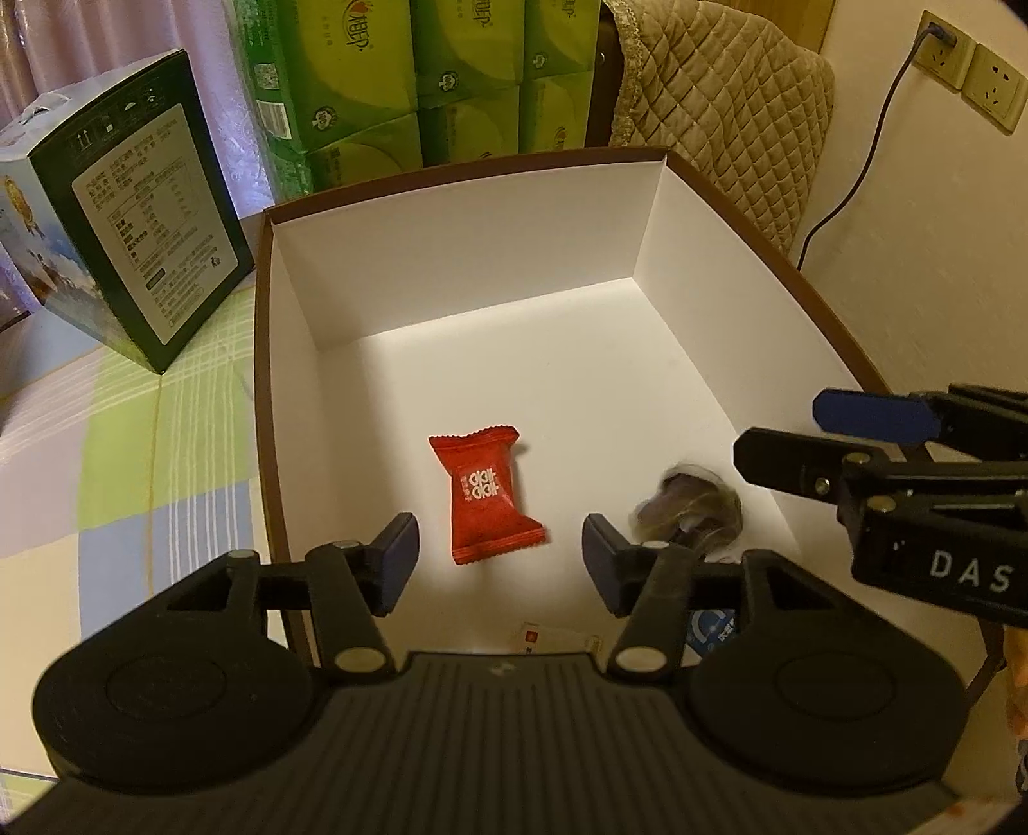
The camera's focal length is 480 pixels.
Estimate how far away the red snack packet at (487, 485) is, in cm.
24.6
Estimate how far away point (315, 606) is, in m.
0.073
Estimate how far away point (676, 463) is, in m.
0.274
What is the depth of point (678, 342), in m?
0.323
